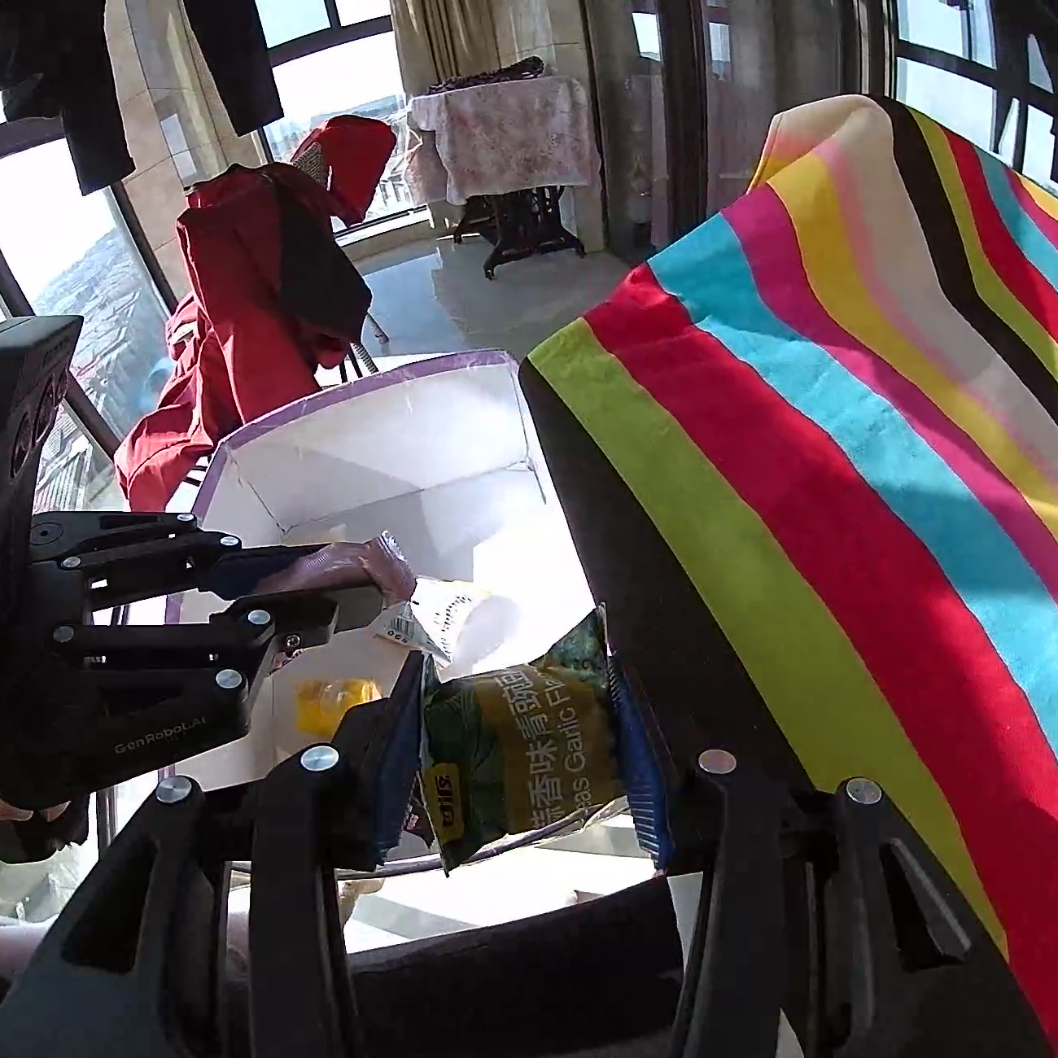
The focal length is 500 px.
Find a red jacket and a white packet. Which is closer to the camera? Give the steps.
Red jacket: pixel (277, 303), depth ≈ 56.7 cm
White packet: pixel (430, 622), depth ≈ 33.9 cm
Compare the depths: 33.9 < 56.7
Closer to the camera: white packet
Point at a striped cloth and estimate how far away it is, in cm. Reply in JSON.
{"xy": [878, 402], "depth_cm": 22.7}
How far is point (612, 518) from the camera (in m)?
0.212
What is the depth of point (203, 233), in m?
0.445
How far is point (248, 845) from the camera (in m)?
0.061
